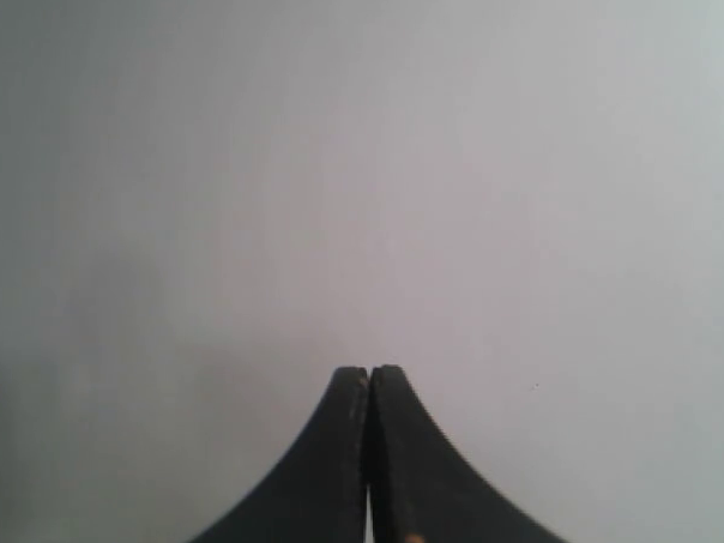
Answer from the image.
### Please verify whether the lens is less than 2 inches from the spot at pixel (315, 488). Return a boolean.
False

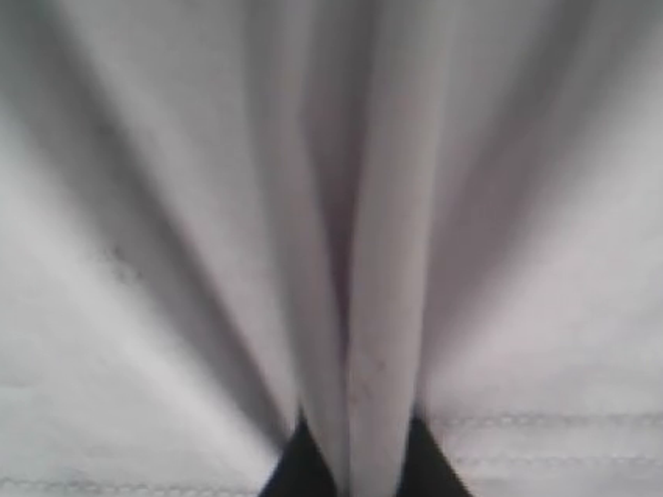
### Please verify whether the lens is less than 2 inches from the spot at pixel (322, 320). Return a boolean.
False

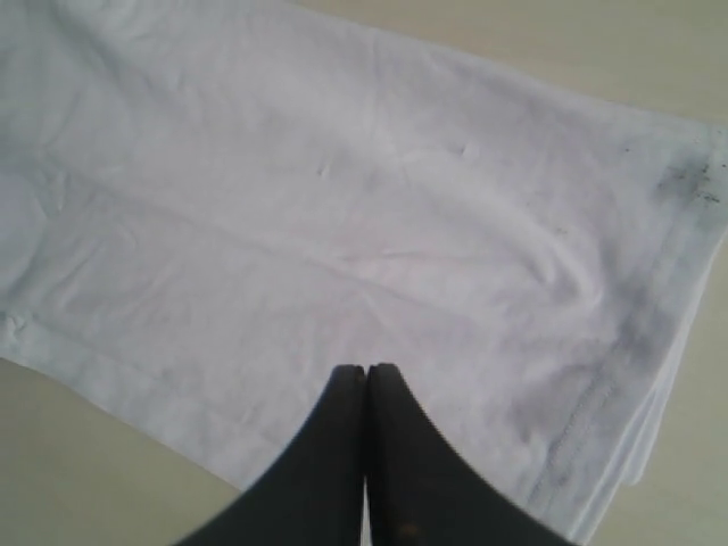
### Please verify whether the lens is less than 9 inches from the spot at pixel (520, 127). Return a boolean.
False

